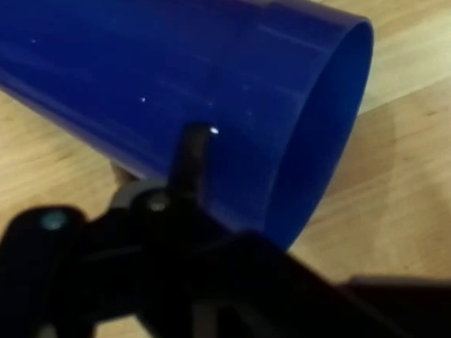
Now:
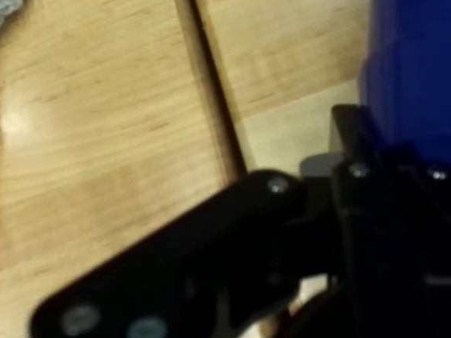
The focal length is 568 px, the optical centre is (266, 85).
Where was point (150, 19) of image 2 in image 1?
hidden
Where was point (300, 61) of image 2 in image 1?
hidden
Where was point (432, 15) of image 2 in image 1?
moved
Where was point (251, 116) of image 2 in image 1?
hidden
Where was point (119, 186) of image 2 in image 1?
hidden
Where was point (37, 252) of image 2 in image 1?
out of view
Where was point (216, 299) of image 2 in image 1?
on the gripper
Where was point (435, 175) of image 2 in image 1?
on the gripper
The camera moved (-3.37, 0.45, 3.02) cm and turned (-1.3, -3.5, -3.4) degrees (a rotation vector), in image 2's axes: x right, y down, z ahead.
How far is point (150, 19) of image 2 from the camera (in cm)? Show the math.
Same point in image 1: hidden, so can't triangulate
Depth by eye ≈ 25.4 cm
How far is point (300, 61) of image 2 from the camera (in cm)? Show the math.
Same point in image 1: hidden, so can't triangulate
Depth by eye ≈ 23.4 cm
